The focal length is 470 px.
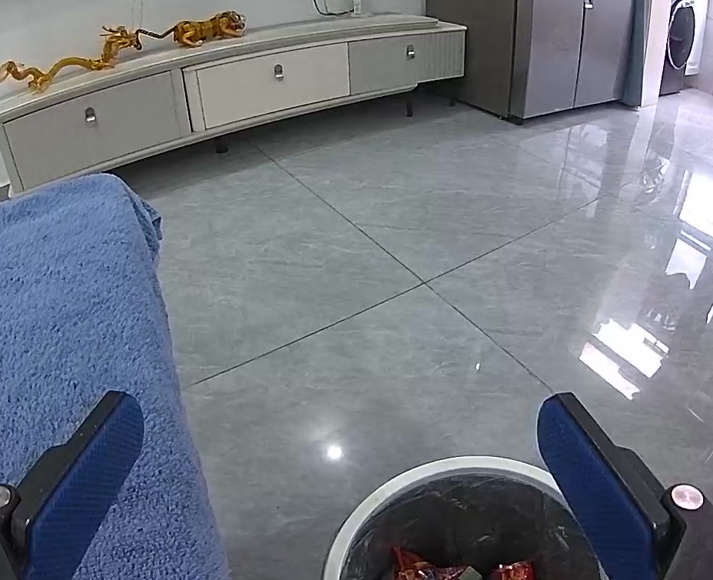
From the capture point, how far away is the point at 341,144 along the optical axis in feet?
5.46

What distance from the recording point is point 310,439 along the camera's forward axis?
0.73 metres

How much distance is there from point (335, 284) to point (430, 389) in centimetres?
34.6

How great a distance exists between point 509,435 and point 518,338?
0.23 meters

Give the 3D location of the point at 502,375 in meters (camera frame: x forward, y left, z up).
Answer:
(0.829, -0.268, -0.157)

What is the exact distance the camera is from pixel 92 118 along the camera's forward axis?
1202 millimetres

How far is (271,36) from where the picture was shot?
1.44 m

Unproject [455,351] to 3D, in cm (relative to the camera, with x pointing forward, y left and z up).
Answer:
(88.0, -18.7, -11.7)

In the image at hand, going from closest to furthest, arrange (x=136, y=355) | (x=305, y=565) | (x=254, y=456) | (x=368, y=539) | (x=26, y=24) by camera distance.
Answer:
(x=136, y=355), (x=368, y=539), (x=305, y=565), (x=254, y=456), (x=26, y=24)

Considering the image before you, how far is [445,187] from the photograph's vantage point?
139.2 centimetres

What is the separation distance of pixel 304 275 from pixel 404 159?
69.1 cm

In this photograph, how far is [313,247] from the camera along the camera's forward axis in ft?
3.78

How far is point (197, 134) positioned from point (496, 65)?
1223 mm

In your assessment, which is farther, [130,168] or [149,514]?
[130,168]

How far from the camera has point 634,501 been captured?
0.227ft

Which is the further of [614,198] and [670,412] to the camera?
[614,198]

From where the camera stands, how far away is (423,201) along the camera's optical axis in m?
1.32
